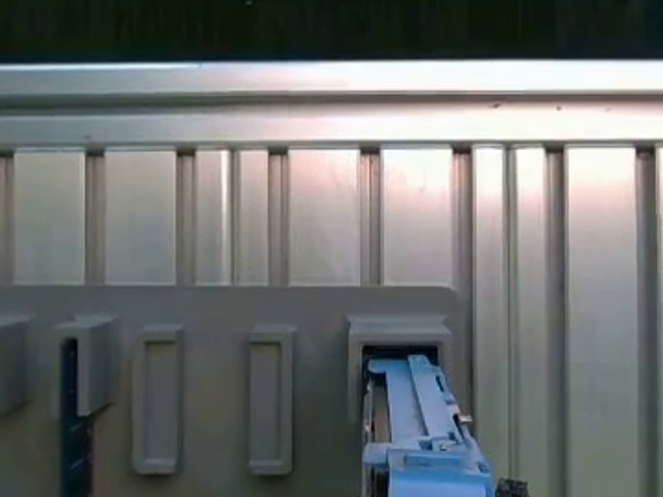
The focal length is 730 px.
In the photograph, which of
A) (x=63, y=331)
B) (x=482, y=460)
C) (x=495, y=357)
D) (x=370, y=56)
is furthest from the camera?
(x=370, y=56)

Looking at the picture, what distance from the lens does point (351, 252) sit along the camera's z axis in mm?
315

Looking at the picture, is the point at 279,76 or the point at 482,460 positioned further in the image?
the point at 279,76

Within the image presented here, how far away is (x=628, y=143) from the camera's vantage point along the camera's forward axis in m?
0.31

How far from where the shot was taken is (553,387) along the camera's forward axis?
0.31 metres

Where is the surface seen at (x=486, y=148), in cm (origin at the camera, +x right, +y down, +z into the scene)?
(6.7, -4.3, 31.1)

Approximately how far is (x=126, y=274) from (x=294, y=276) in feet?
0.24

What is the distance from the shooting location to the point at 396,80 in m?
0.31

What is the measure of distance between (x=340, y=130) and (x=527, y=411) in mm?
145

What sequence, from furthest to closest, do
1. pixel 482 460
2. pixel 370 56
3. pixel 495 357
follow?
pixel 370 56
pixel 495 357
pixel 482 460

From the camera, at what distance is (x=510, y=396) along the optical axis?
0.31m

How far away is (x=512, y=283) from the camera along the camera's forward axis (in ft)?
1.02

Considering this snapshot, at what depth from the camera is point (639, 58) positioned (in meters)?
1.11

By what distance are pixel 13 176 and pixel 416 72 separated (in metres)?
0.18

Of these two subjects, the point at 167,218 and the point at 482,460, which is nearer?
the point at 482,460

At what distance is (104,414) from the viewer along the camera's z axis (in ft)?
1.03

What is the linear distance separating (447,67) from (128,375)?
187 millimetres

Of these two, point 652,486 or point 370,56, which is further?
point 370,56

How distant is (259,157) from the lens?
31.6 centimetres

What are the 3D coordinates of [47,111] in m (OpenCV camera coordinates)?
(-0.123, -0.059, 0.321)

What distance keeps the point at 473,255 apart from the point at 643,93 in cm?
10.2

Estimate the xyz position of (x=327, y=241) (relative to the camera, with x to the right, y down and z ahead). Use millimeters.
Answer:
(-1, -3, 315)

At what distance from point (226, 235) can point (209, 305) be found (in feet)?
0.10
